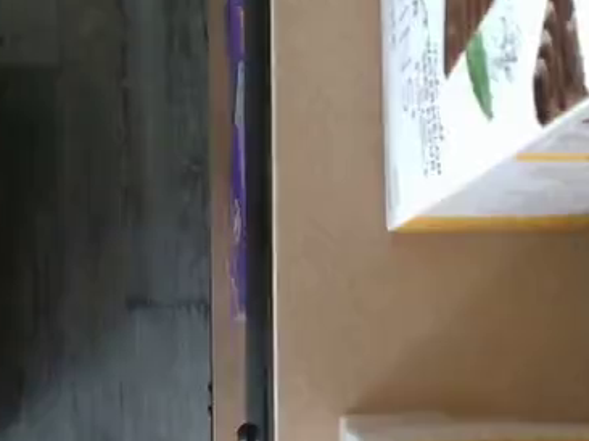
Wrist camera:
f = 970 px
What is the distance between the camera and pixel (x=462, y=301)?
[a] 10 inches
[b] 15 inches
a
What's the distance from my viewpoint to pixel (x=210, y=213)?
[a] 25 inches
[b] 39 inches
b
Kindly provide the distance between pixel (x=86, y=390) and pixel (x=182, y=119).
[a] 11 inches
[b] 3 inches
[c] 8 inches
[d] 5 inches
a
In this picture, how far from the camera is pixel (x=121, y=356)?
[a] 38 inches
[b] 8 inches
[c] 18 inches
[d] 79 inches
a
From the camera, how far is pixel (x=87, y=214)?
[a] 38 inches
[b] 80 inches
a
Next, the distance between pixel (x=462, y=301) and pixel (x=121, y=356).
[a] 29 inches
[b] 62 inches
a
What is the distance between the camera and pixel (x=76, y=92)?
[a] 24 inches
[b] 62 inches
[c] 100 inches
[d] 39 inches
d
